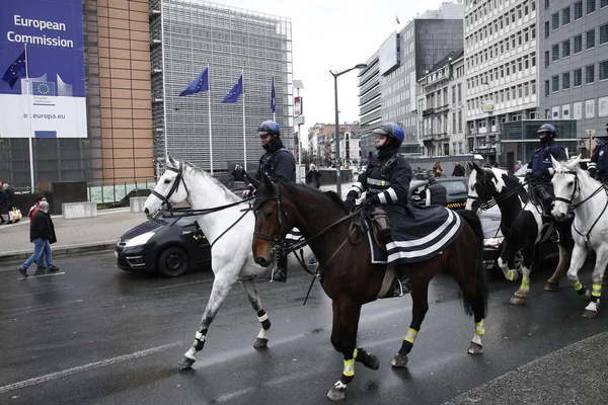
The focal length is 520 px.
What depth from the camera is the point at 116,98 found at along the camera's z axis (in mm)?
43156

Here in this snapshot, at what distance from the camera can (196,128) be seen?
48.9 m

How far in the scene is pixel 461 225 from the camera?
5.77m

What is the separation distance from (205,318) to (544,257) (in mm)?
7636

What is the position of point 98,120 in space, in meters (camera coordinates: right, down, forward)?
(-16.81, -6.68, 42.53)

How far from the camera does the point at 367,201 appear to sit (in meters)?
5.11

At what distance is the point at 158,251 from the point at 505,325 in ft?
23.7

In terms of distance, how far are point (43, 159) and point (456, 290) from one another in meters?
38.5

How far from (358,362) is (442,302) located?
10.00 feet

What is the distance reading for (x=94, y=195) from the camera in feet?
101

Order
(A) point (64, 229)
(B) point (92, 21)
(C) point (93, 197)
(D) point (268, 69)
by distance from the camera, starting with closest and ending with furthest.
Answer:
1. (A) point (64, 229)
2. (C) point (93, 197)
3. (B) point (92, 21)
4. (D) point (268, 69)

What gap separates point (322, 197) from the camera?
196 inches

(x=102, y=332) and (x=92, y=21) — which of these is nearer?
(x=102, y=332)

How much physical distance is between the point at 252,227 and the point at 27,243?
1382 centimetres

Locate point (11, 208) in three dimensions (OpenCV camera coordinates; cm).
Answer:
(-1376, 26, 2442)

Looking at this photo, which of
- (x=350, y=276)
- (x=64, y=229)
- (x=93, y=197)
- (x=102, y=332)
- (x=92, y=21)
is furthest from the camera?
(x=92, y=21)

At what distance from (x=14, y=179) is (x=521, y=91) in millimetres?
58456

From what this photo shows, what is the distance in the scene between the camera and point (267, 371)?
219 inches

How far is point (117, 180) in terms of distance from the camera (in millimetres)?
42906

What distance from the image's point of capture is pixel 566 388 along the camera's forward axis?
15.4ft

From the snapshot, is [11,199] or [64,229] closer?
[64,229]

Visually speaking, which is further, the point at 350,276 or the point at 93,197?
the point at 93,197

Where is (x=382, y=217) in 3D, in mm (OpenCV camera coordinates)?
(758, 142, 5008)
